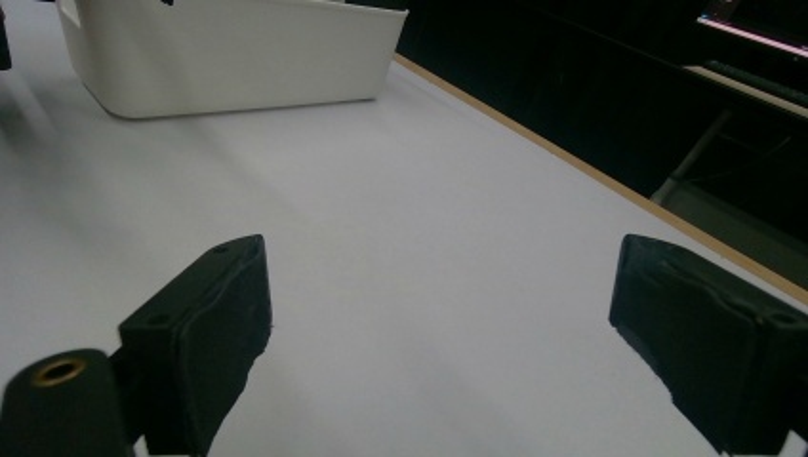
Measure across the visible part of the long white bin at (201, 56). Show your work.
True size ≈ 26.5 cm
Edge pixels: (71, 59), (391, 59)
Size in pixels = 391 − 71 = 320 px
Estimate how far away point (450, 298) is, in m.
0.24
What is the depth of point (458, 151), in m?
0.41
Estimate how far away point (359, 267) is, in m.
0.24
